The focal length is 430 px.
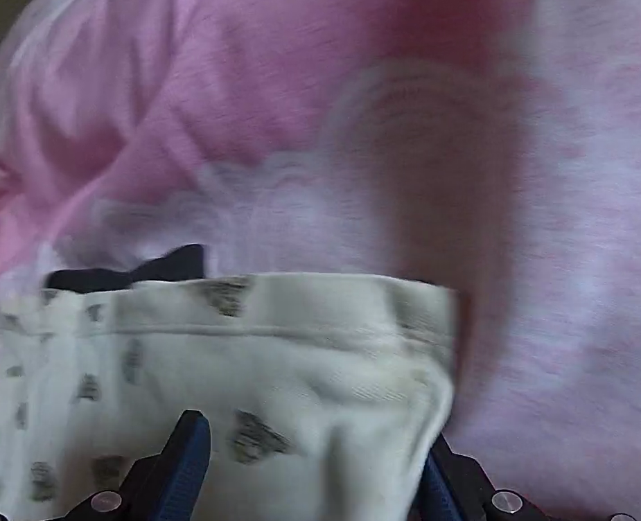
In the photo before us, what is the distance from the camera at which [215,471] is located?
10.6cm

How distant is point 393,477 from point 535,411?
3.3 cm

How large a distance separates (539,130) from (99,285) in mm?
223

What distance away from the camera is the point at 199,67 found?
0.126 m

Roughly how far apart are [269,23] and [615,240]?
0.346ft

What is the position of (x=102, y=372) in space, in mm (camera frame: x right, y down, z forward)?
(-95, 47, 164)

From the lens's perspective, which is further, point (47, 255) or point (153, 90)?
point (47, 255)

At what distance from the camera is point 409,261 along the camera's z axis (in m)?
0.100

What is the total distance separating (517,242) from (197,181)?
0.118 m

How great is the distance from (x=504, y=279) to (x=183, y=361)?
0.319 feet

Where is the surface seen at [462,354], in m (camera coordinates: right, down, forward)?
(0.031, 0.020, 0.088)

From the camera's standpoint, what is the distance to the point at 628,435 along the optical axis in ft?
0.207

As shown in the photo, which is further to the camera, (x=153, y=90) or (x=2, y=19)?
(x=2, y=19)

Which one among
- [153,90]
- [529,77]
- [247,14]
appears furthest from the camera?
[153,90]

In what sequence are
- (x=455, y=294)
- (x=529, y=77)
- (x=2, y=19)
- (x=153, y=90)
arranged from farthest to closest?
(x=2, y=19) → (x=153, y=90) → (x=455, y=294) → (x=529, y=77)

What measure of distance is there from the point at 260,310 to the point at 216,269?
59 millimetres

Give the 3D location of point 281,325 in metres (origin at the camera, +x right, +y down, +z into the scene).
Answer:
(-0.010, 0.016, 0.107)

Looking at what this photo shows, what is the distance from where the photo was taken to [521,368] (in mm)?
76

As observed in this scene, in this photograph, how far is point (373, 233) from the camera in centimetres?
11.0

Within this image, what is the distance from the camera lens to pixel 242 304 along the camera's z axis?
4.46 inches

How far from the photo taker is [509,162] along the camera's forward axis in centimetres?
7.1

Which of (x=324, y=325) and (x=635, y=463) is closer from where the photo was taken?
(x=635, y=463)

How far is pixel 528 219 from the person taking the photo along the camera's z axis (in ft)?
0.229
